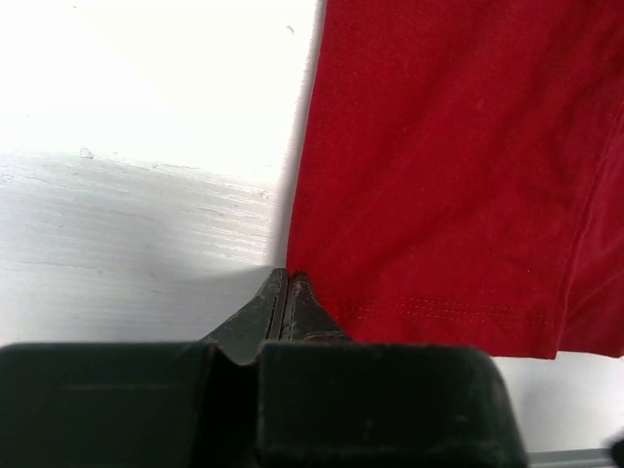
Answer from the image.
Prompt: What is the direct line distance between the point at (417, 312) and the point at (361, 97) (cm)? Just the number.
Response: 9.5

Prompt: For the point at (390, 23) and the point at (548, 415), which is farther from the camera?
Response: point at (548, 415)

Prompt: Which one is more in the foreground, the point at (467, 206) or the point at (361, 97)?
Response: point at (361, 97)

Prompt: Distance of the point at (198, 17) from the lens (cm)? Just the number.
Response: 12.0

Prompt: What's the camera depth reading for the point at (369, 244) (cm)? Just the number.
Response: 15.9

